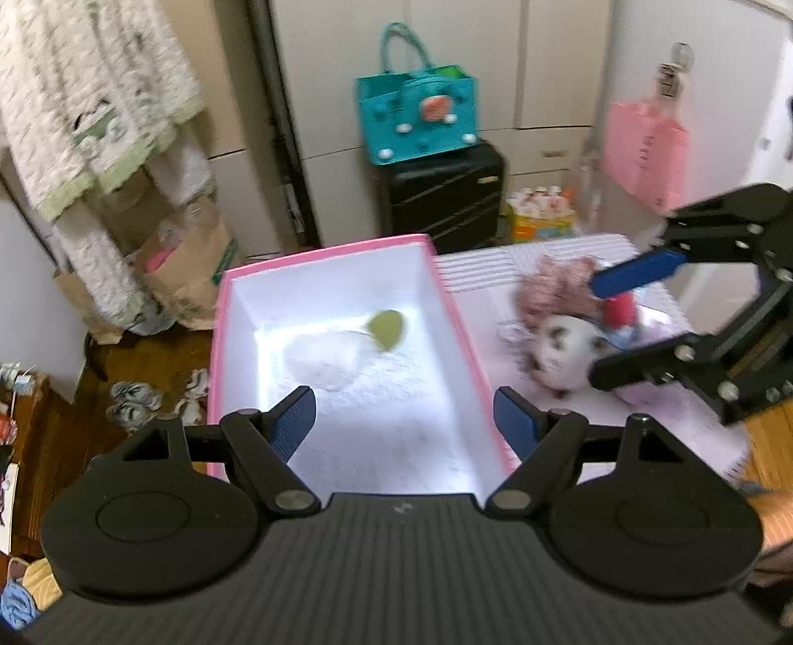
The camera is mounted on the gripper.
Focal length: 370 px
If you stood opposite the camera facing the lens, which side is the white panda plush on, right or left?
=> Left.
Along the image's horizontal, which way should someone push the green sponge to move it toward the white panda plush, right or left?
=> Right.
